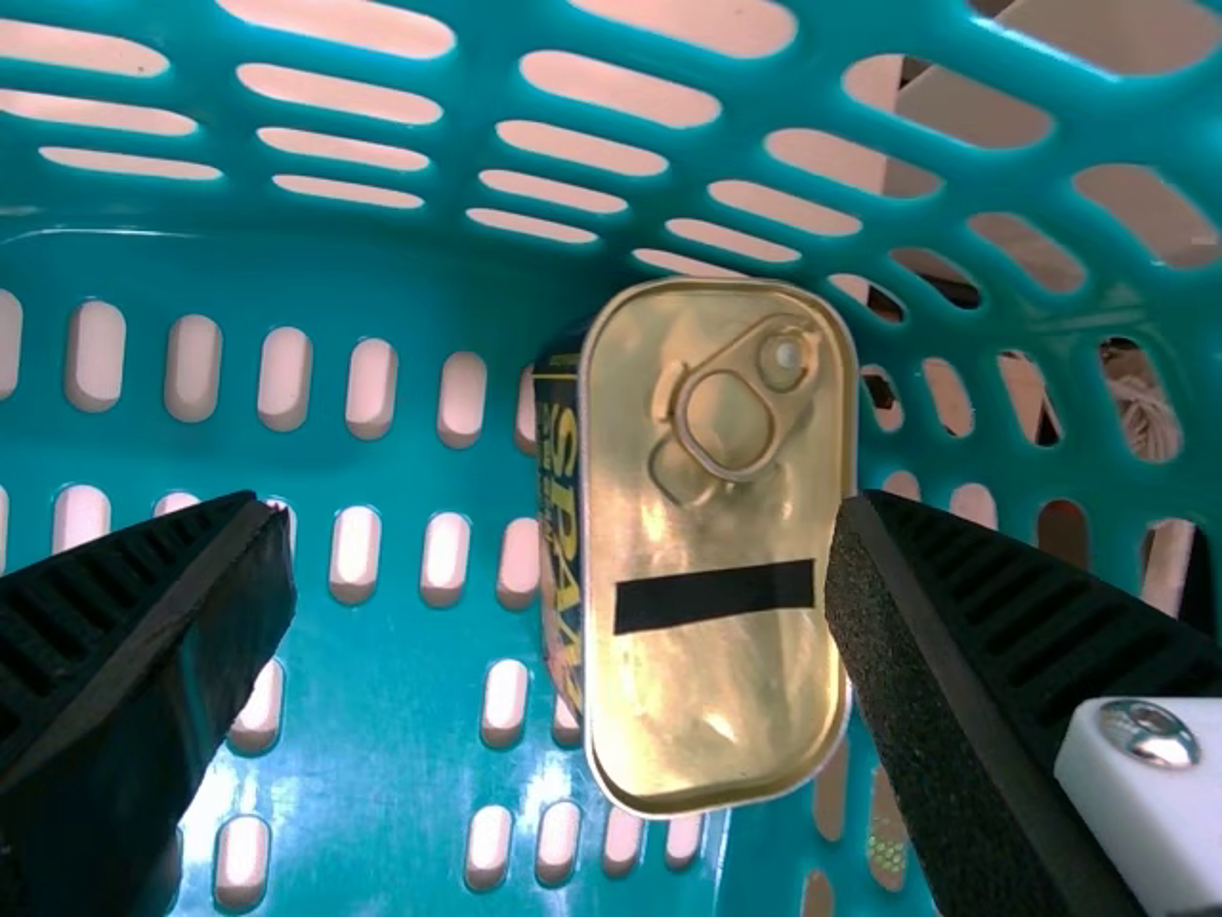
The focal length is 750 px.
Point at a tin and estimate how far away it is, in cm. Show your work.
Pixel: (697, 411)
Opposite edges: (695, 279), (695, 810)
Size in pixels = 810 - 279 = 531 px
Physical size ≈ 10.0 cm
Depth = focal length · physical size / size in pixels = 750 · 10.0 / 531 = 14.1 cm
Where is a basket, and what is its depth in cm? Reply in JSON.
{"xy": [298, 228], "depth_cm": 15.1}
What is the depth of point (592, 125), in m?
0.10
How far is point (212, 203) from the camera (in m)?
0.14
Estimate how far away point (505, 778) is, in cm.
18.1
